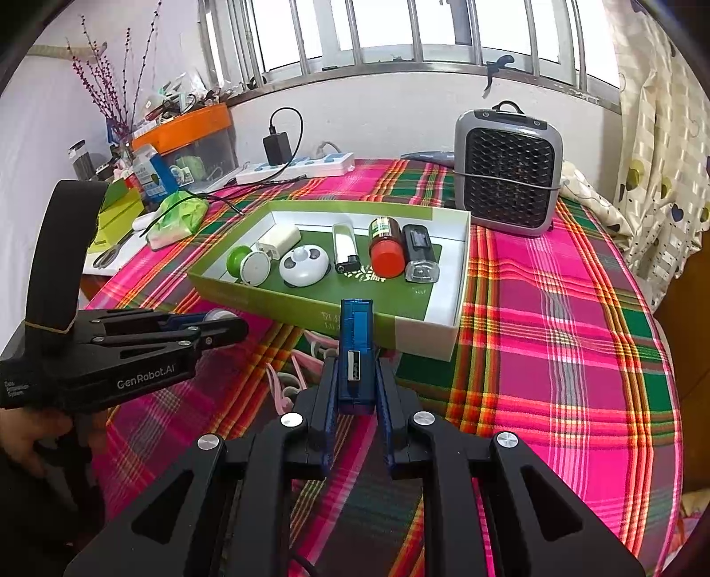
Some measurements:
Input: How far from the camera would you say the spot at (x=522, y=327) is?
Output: Depth: 0.18m.
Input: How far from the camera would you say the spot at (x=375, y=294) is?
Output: Depth: 0.22m.
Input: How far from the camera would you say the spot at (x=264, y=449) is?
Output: Depth: 0.06m.
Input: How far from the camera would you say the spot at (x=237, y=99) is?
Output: Depth: 0.57m.
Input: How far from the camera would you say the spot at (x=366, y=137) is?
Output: Depth: 0.59m.
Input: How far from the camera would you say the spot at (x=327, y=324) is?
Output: Depth: 0.19m.
